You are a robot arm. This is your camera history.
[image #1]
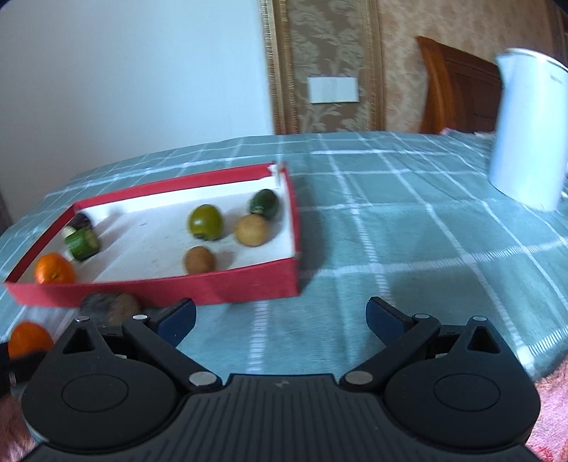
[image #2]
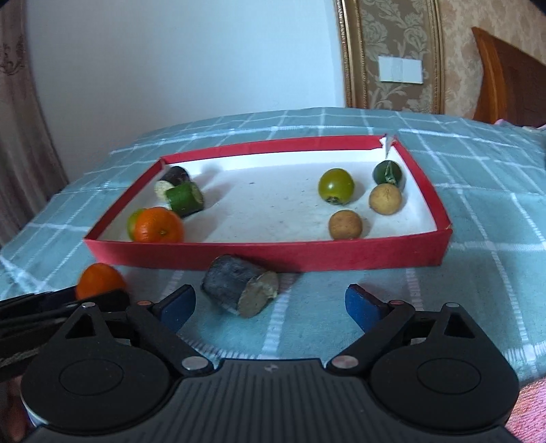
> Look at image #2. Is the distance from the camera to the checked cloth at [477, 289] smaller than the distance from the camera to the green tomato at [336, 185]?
yep
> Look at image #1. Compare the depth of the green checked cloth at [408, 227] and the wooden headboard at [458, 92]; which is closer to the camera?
the green checked cloth
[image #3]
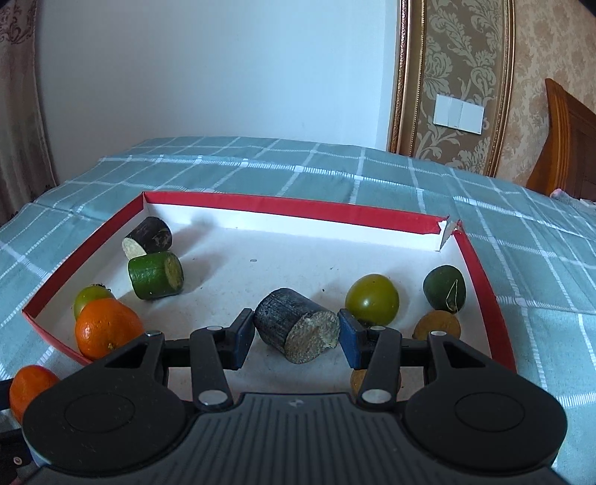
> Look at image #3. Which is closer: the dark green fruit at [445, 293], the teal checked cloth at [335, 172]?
the dark green fruit
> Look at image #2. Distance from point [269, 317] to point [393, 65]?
87.1cm
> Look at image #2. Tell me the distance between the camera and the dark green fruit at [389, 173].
22.0cm
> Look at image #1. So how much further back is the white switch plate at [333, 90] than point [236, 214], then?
48.7cm
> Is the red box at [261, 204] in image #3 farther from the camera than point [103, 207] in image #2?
nope
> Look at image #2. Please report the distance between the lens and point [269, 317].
15.6cm
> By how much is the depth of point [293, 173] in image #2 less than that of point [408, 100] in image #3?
31.8cm
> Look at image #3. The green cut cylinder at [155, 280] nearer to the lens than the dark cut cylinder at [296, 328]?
nope
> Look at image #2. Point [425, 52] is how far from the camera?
60.8cm
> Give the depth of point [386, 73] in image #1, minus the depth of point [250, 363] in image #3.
66.6cm
